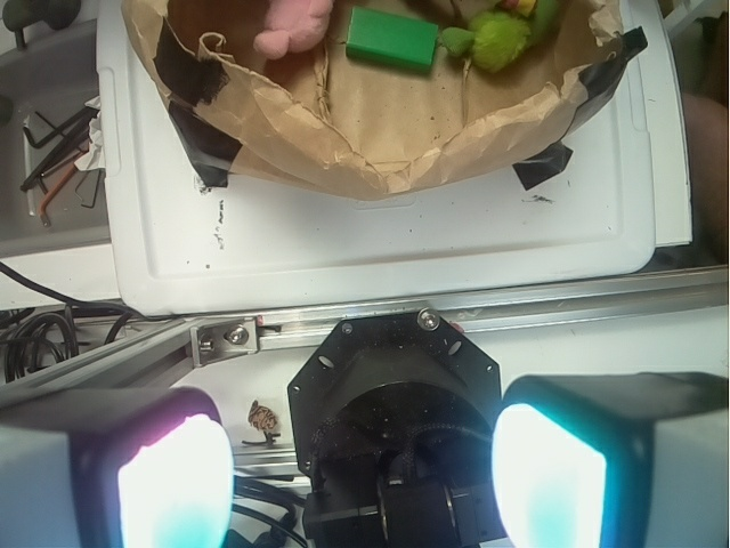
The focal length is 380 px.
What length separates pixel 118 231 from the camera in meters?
0.29

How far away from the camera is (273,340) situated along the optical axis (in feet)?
0.97

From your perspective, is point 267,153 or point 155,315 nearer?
point 267,153

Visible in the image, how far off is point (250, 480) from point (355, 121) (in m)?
0.30

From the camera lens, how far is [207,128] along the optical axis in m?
0.21

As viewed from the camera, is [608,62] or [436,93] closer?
[608,62]

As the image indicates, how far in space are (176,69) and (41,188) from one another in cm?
34.6

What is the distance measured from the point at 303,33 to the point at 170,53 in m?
0.12

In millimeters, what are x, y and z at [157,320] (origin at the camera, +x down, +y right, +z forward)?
(33, -152, 300)

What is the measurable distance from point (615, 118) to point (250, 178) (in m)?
0.29

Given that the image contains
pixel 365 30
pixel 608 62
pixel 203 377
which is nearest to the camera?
pixel 608 62

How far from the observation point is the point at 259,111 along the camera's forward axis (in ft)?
0.52

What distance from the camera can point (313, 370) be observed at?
0.933 ft

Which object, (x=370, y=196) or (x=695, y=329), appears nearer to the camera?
(x=370, y=196)

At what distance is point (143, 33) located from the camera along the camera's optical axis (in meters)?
0.16

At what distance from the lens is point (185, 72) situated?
0.510ft

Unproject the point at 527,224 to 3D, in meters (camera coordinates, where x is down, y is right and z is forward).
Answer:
(-0.041, 0.136, 0.281)

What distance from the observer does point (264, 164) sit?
221 mm

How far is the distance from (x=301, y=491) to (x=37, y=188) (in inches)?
16.37

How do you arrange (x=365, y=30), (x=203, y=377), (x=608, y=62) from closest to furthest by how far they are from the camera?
(x=608, y=62) < (x=365, y=30) < (x=203, y=377)

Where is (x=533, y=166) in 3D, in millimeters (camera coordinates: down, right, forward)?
(-83, 136, 270)

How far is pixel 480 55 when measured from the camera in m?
0.25

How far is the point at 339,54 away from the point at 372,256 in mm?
155
